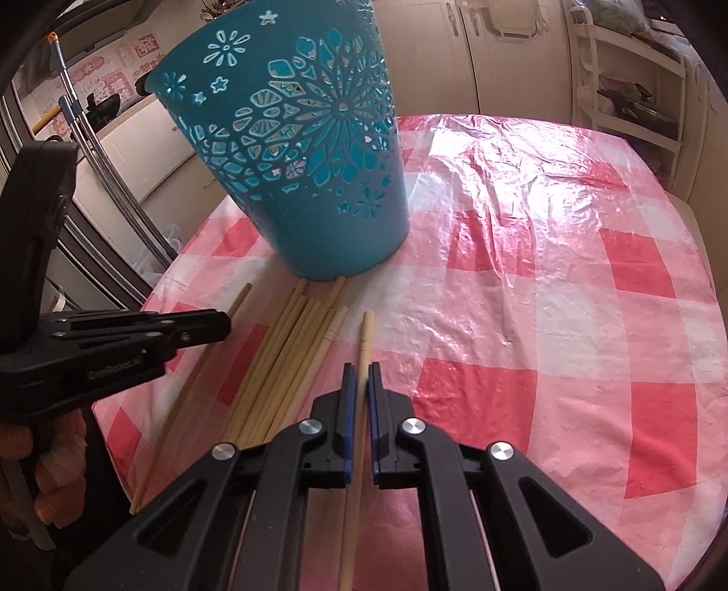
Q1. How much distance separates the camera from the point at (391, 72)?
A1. approximately 79.3 cm

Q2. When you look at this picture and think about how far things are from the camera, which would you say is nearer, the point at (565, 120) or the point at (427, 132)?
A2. the point at (427, 132)

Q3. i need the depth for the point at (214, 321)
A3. approximately 15.3 cm

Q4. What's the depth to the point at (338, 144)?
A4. approximately 10.7 cm

